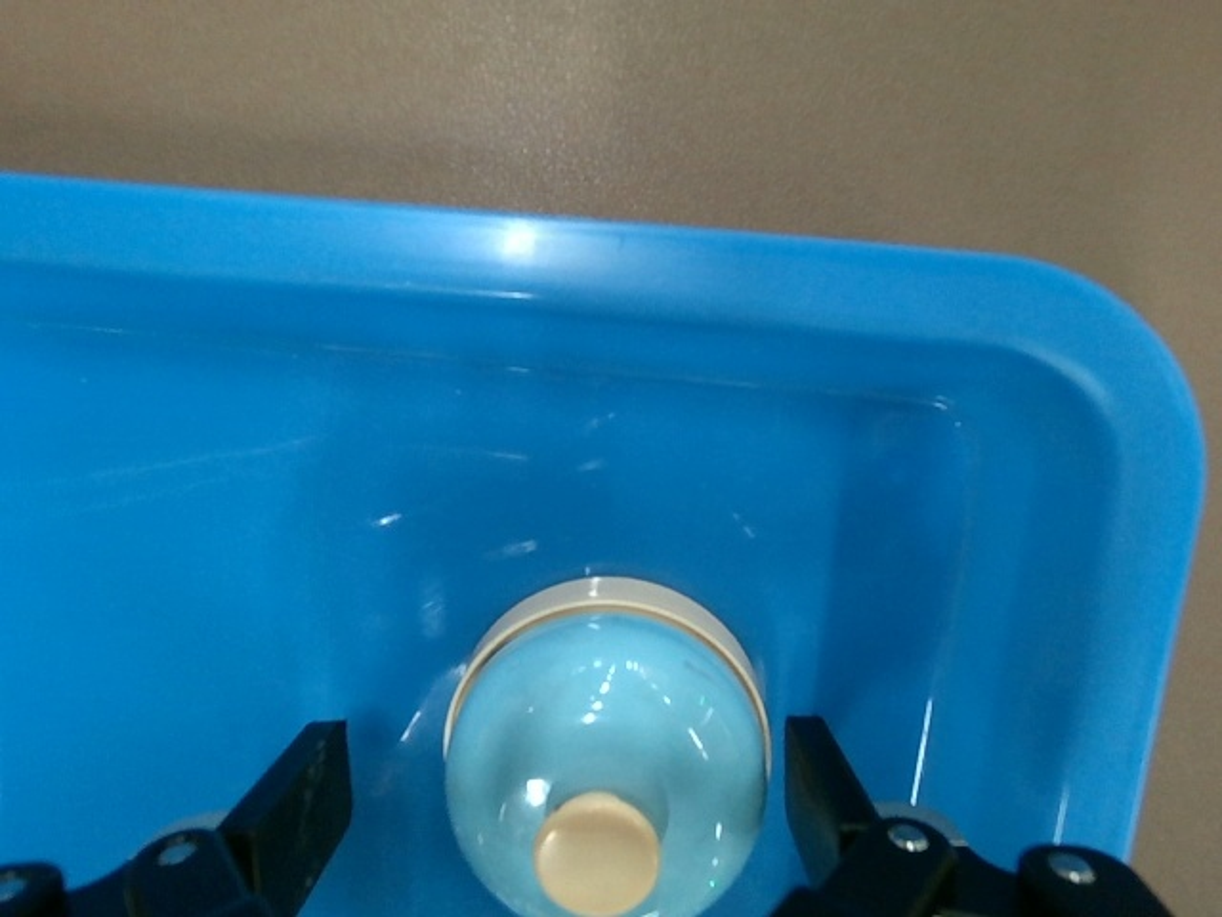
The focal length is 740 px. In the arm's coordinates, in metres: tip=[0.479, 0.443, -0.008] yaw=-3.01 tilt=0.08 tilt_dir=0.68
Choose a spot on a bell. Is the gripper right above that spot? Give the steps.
Bell: pixel (604, 744)
Where the gripper would land: (566, 730)
Error right in the picture ≈ 0.011 m
Error up in the picture ≈ 0.020 m
Picture right, in the arm's axes = (cos(yaw), sin(yaw)) = (cos(-3.01), sin(-3.01)) = (-0.991, -0.131)
Picture up, in the arm's axes = (-sin(yaw), cos(yaw)) = (0.131, -0.991)
Move = error right × picture right + error up × picture up = 0.011 × (-0.991, -0.131) + 0.020 × (0.131, -0.991) = (-0.008, -0.021) m
Goal = tip + move = (0.479, 0.443) + (-0.008, -0.021) = (0.471, 0.422) m
Distance to move = √((-0.008)² + (-0.021)²) = 0.022 m
Lined up (within 0.02 m)? 0.022 ≥ 0.02, so no
